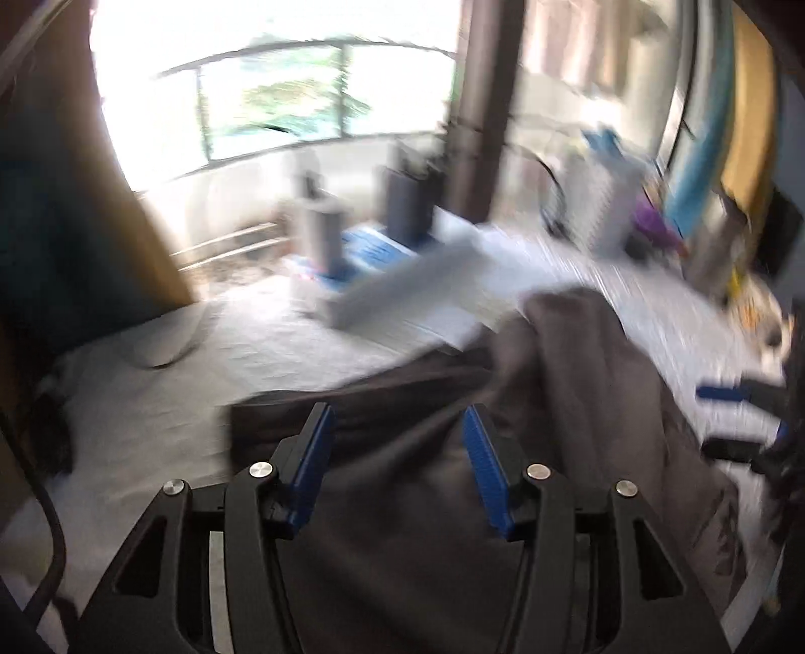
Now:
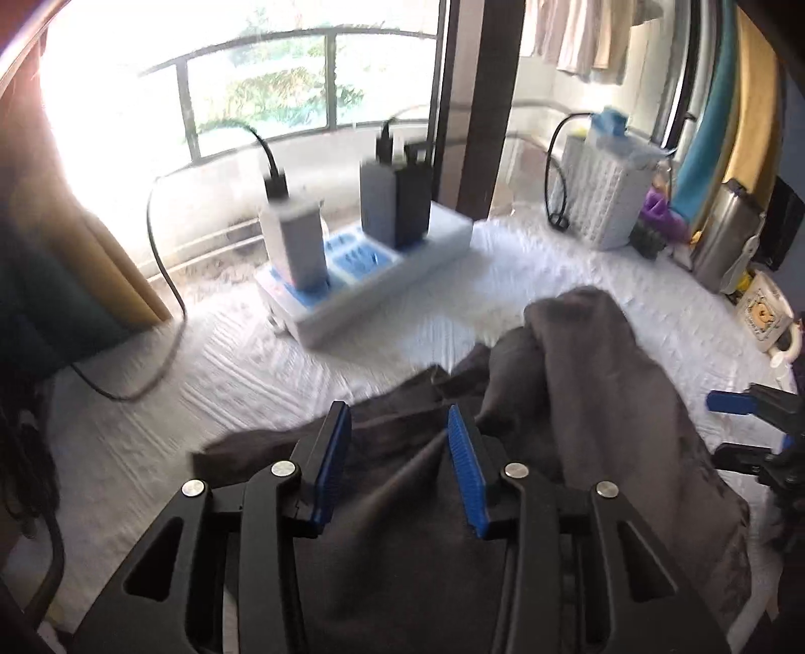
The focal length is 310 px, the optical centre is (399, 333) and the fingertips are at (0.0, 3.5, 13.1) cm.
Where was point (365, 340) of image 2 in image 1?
[383, 322]
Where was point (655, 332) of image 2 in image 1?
[643, 328]
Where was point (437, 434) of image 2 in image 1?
[445, 408]
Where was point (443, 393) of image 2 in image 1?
[450, 366]
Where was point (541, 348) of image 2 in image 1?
[538, 337]
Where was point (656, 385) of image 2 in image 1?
[645, 376]
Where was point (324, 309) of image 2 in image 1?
[348, 293]
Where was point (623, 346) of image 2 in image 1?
[614, 339]
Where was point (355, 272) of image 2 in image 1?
[375, 264]
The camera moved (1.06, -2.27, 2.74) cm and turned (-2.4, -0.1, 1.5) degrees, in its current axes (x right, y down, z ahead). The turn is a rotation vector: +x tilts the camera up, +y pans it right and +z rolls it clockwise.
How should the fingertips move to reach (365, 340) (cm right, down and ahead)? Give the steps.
Match in image 1: (383, 322)
Lens distortion: small
Corrected for the turn = (383, 322) rotated by (2.4, 0.1, -1.5) degrees = (383, 309)
Disparity in y = 309 − 340 = -31 px
Pixels from centre = 309 − 333 = -24 px
Depth = (focal length × move down − pixels from centre × move ahead) ÷ disparity = (310 × (-2.27) − (-24) × 2.74) ÷ (-31) = (-703.7 − (-65.76)) ÷ (-31) = -637.94 ÷ (-31) = 20.6 cm
Right of the camera = (x − centre x) × depth ÷ focal length = (365 − 399) × 20.6 ÷ 310 = -2.3 cm
Down from the camera = (y − centre y) × depth ÷ focal length = (340 − 333) × 20.6 ÷ 310 = 0.5 cm
Offset = (right, down, depth) − fingertips = (-2.3, 0.5, 20.6) − (0.0, 3.5, 13.1) = (-2.3, -3.0, 7.5) cm
Between the fingers? no
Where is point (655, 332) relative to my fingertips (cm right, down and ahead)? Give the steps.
Match in image 1: (643, 328)
Lens distortion: too large to triangulate
Depth ≈ 22.3 cm
Right of the camera ≈ 24.7 cm
Down from the camera ≈ -0.1 cm
Offset = (right, down, depth) − fingertips = (24.7, -0.1, 22.3) − (0.0, 3.5, 13.1) = (24.7, -3.6, 9.2) cm
Between the fingers? no
